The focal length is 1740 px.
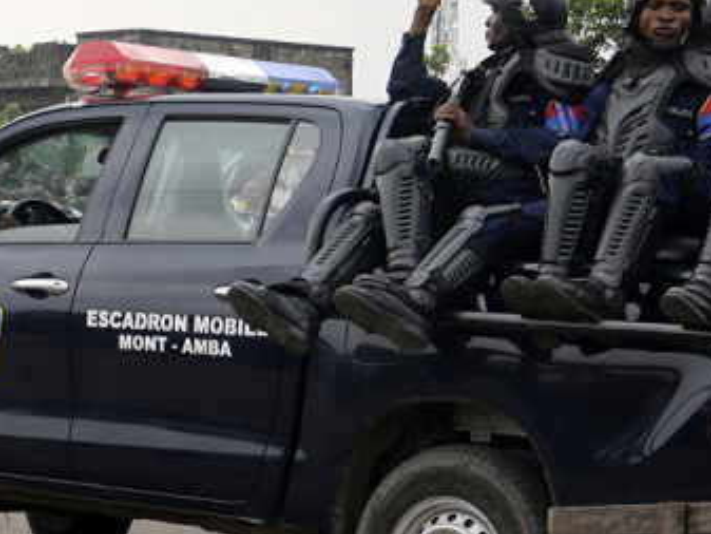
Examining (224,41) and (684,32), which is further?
(224,41)

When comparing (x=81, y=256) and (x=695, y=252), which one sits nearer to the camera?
(x=695, y=252)

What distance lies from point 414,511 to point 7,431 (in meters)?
1.76

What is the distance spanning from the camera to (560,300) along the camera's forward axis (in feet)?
15.9

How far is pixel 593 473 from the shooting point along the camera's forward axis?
4.95m

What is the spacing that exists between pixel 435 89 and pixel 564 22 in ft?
1.71

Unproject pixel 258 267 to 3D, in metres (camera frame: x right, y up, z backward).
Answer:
(-0.32, 0.00, -5.84)

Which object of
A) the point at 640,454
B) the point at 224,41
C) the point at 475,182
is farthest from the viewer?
the point at 224,41

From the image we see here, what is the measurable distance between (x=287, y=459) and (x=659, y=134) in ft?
5.21

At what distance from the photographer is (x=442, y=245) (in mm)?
5312

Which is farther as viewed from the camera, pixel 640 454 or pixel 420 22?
pixel 420 22

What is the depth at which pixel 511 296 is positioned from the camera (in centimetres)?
503

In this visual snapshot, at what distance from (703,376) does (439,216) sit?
1.34 m

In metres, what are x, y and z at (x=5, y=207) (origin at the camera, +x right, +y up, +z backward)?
(-1.36, 0.23, -6.80)

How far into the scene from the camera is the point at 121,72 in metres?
7.11

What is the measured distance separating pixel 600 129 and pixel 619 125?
13cm

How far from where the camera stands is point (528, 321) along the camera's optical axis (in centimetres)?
506

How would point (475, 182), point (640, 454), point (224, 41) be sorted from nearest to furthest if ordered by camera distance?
point (640, 454) < point (475, 182) < point (224, 41)

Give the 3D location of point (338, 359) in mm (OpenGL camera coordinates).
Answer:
(-54, -298, -5586)

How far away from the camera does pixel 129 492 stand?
6.06m

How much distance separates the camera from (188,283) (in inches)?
234

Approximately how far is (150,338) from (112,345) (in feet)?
0.60

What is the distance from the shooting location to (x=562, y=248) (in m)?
5.12
